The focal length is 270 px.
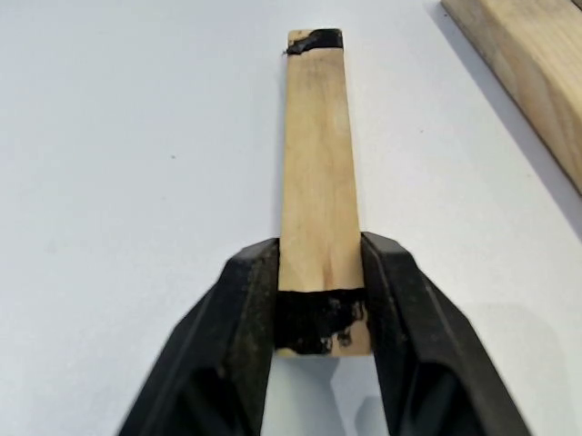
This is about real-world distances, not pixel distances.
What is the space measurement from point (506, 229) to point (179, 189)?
0.459 feet

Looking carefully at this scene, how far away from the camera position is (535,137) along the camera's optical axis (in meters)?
0.131

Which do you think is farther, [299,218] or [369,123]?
[369,123]

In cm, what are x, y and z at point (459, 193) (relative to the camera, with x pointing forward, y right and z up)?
(12.0, 6.6, 1.7)

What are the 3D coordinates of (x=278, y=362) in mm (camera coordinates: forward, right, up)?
(95, -10, -45)

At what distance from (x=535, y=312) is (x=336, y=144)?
9.6 cm

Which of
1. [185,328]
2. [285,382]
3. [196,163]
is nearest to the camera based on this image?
[185,328]

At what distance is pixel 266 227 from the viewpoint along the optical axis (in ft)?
0.383

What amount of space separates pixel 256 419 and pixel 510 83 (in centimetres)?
18.0

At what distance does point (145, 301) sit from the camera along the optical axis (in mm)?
106

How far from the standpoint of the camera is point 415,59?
0.154 meters

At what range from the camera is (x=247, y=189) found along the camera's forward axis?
0.123m

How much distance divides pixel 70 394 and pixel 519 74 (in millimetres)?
229

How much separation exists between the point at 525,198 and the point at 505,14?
97 millimetres

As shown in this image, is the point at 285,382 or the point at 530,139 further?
the point at 530,139

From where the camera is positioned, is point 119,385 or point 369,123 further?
point 369,123

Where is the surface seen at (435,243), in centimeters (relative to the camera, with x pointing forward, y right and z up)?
(11.1, 5.2, -0.5)

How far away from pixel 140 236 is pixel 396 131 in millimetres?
126

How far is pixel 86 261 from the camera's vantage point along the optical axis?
112mm

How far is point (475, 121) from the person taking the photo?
5.34 inches

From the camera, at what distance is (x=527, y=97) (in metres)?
0.129

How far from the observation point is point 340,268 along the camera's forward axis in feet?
0.288

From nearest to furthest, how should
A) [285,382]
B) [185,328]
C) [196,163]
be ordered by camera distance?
[185,328], [285,382], [196,163]
